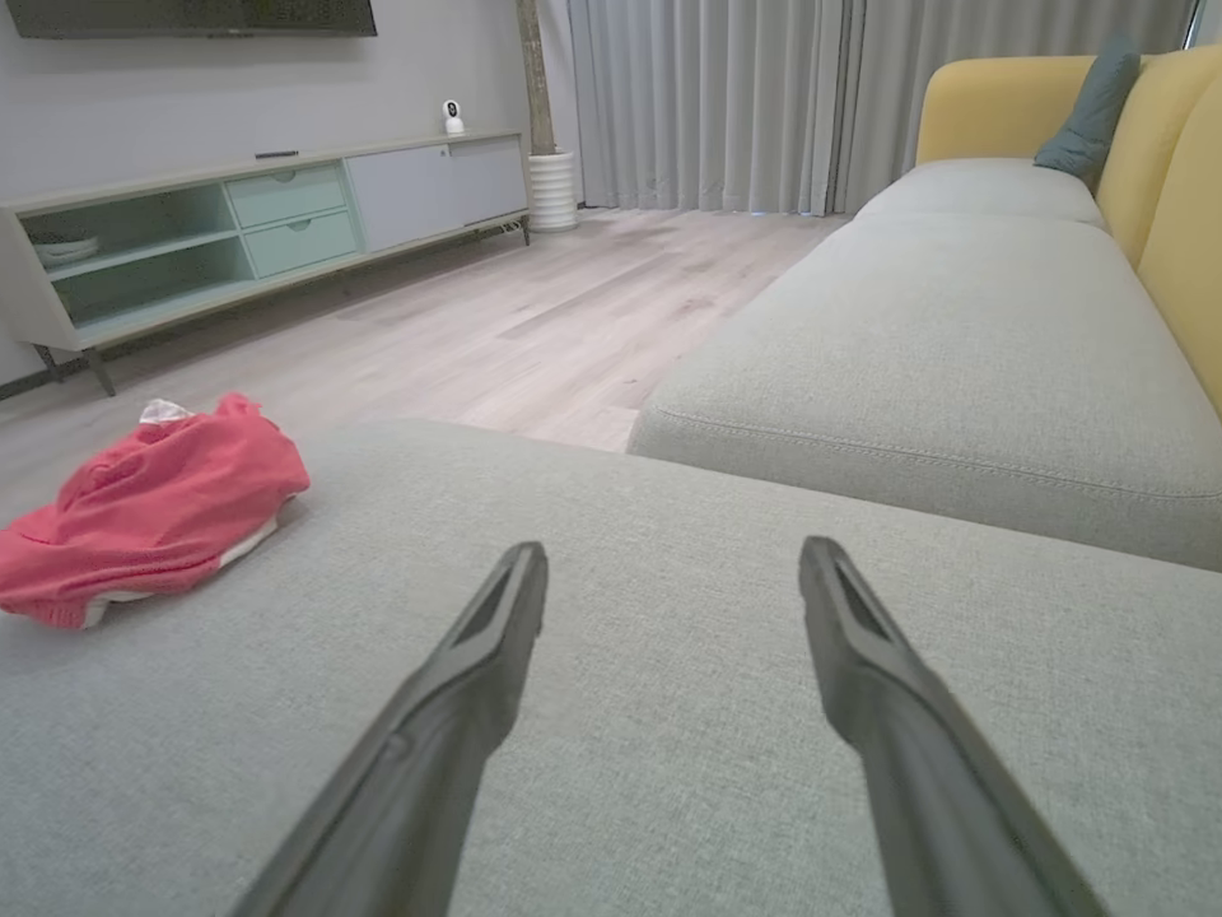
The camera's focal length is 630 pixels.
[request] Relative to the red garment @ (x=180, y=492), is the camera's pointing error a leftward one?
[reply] No.
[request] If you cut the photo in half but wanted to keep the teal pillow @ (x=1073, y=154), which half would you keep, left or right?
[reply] Right.
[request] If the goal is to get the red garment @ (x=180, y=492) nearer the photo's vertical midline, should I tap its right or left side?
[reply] Left.
